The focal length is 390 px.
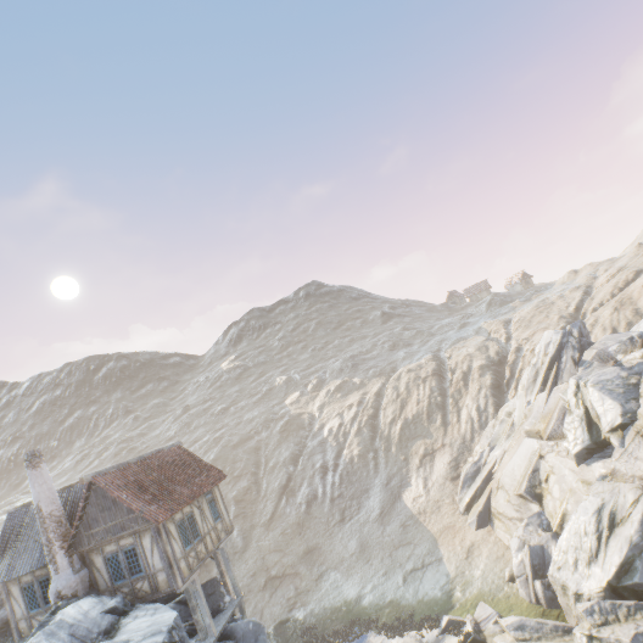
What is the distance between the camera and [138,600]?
652 inches

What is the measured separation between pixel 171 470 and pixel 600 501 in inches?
878

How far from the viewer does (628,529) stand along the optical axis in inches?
631

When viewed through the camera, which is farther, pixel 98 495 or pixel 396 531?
pixel 396 531

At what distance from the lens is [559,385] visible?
2737cm

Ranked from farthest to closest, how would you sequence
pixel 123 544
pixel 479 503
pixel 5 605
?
pixel 479 503
pixel 5 605
pixel 123 544

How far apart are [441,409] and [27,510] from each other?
124 feet

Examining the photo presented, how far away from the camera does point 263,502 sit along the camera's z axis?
43.9 meters

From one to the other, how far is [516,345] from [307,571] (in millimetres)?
34251

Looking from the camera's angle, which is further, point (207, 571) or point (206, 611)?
point (207, 571)

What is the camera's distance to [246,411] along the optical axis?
72710mm

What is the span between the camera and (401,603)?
80.8 ft

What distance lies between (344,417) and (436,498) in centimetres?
2281

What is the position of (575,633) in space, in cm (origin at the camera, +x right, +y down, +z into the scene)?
(1004, 1239, 1426)

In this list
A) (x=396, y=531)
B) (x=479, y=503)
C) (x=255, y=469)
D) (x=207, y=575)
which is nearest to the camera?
(x=479, y=503)

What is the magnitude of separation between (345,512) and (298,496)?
662 cm

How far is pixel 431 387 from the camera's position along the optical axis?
159 feet

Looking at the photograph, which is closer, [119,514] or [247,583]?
[119,514]

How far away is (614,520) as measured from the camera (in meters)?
17.2

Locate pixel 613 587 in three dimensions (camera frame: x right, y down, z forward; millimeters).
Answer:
(12193, 11174, 15167)

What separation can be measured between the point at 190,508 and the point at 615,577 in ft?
63.8

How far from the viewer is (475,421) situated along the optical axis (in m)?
38.8

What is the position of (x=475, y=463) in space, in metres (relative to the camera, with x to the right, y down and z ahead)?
(13.57, 12.63, 33.04)
